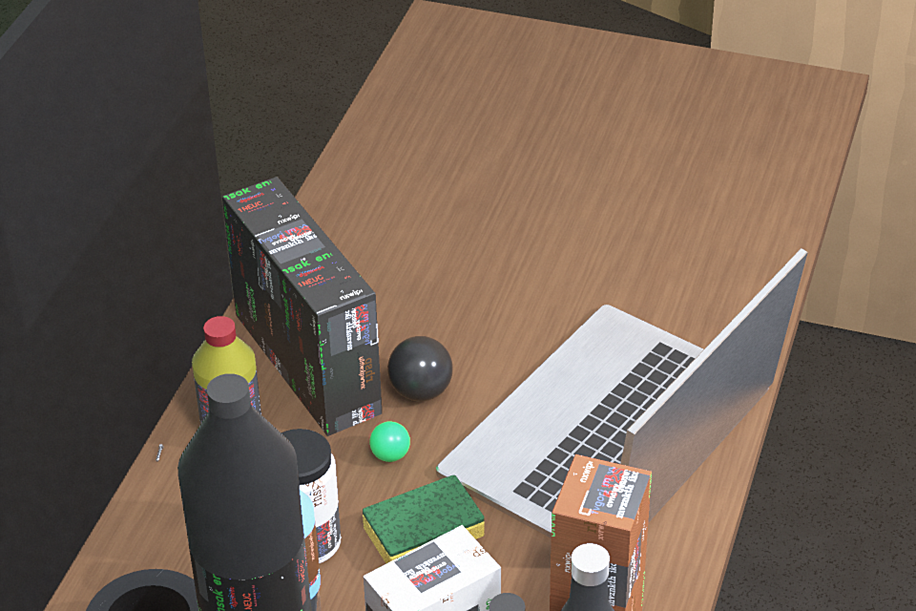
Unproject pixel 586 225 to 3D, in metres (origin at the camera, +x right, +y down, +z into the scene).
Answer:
(0.144, -0.090, 2.303)

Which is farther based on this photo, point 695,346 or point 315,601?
point 695,346

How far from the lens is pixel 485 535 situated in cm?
195.8

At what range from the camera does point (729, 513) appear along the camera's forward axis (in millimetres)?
1975

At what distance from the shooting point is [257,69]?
164.46 inches

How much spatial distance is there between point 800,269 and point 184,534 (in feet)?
2.114

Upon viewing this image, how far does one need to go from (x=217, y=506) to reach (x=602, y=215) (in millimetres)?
938

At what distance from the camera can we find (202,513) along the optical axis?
1489mm

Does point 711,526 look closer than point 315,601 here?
No

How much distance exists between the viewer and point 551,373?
2106 mm

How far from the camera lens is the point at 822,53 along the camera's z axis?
321.1 centimetres

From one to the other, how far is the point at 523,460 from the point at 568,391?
108 mm

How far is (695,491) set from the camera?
6.551 ft

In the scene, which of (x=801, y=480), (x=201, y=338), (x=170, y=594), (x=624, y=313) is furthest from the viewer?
(x=801, y=480)

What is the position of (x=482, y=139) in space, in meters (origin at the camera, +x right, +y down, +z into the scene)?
(0.029, -0.196, 2.425)

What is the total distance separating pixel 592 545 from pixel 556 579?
111 millimetres

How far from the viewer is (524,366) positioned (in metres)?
2.133
